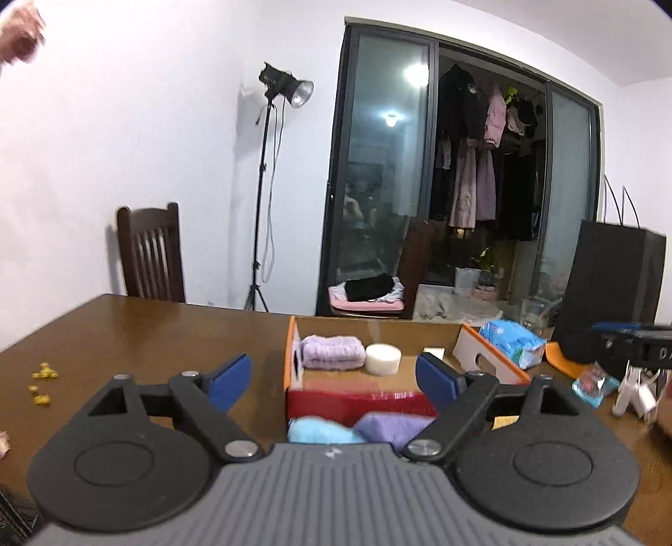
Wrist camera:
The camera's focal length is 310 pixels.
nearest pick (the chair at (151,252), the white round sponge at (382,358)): white round sponge
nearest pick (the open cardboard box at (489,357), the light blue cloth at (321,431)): light blue cloth
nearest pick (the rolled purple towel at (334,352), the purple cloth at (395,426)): purple cloth
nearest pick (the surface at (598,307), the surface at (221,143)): surface at (598,307)
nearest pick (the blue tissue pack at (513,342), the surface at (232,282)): blue tissue pack at (513,342)
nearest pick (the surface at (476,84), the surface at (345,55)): surface at (345,55)
